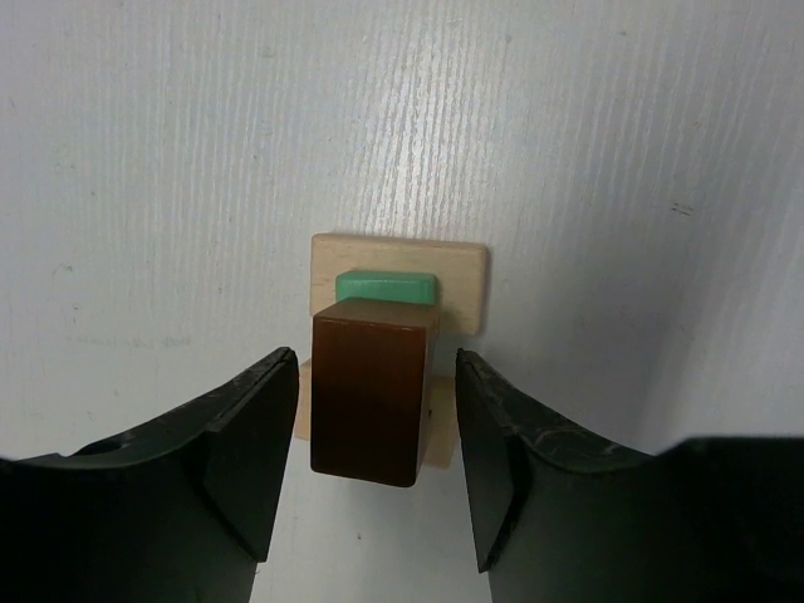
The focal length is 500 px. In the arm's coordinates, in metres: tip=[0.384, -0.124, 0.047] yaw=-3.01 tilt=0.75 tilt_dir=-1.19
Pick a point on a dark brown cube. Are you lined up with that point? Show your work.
Dark brown cube: at (372, 344)
Where the gripper would land, going straight down: (374, 361)
Error right in the image ≈ 0.006 m
Error up in the image ≈ 0.011 m
Image right, in the arm's axes = (cos(yaw), sin(yaw)) = (cos(-3.01), sin(-3.01)) = (-0.991, -0.131)
Image up, in the arm's axes = (-sin(yaw), cos(yaw)) = (0.131, -0.991)
Move = error right · image right + error up · image up = 0.006 · (-0.991, -0.131) + 0.011 · (0.131, -0.991) = (-0.005, -0.012) m
New position = tip + move = (0.384, -0.124) + (-0.005, -0.012) = (0.379, -0.136) m
Length of the move = √((-0.005)² + (-0.012)²) = 0.013 m
Lined up (within 0.02 m)? 0.013 < 0.02, so yes
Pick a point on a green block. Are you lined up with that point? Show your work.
Green block: at (411, 288)
Where the gripper would land, going straight down: (374, 361)
Error right in the image ≈ 0.009 m
Error up in the image ≈ 0.022 m
Image right, in the arm's axes = (cos(yaw), sin(yaw)) = (cos(-3.01), sin(-3.01)) = (-0.991, -0.131)
Image up, in the arm's axes = (-sin(yaw), cos(yaw)) = (0.131, -0.991)
Move = error right · image right + error up · image up = 0.009 · (-0.991, -0.131) + 0.022 · (0.131, -0.991) = (-0.006, -0.023) m
New position = tip + move = (0.384, -0.124) + (-0.006, -0.023) = (0.378, -0.147) m
Length of the move = √((-0.006)² + (-0.023)²) = 0.024 m
Lined up (within 0.02 m)? 0.024 ≥ 0.02, so no
